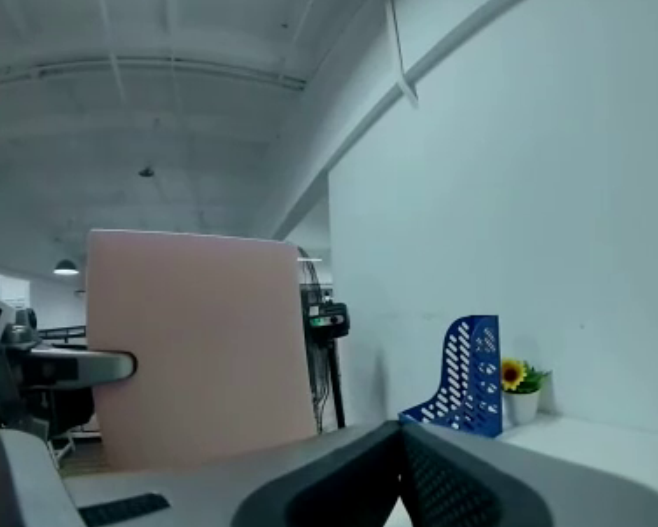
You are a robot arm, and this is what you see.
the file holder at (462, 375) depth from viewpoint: 51.3 cm.
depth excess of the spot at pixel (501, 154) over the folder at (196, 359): 39.4 cm.
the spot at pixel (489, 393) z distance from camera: 47.7 cm.
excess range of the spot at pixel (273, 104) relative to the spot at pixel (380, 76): 181.2 cm.
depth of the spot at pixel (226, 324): 30.5 cm.
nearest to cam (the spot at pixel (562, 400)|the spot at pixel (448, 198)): The spot at pixel (562, 400).
